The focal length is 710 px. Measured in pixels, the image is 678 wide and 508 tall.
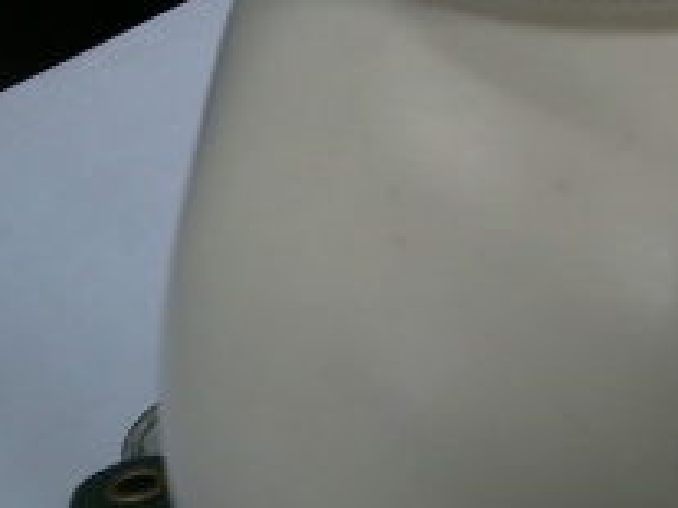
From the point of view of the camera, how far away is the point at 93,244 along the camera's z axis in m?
0.304

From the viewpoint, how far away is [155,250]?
29.6 centimetres

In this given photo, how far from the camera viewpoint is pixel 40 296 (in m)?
0.289

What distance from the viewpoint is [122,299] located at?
0.923 ft

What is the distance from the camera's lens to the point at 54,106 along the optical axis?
14.52 inches

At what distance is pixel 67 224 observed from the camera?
31.3cm

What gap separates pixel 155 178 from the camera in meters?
0.325

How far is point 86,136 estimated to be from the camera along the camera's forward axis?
0.351 metres

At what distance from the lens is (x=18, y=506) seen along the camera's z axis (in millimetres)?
232
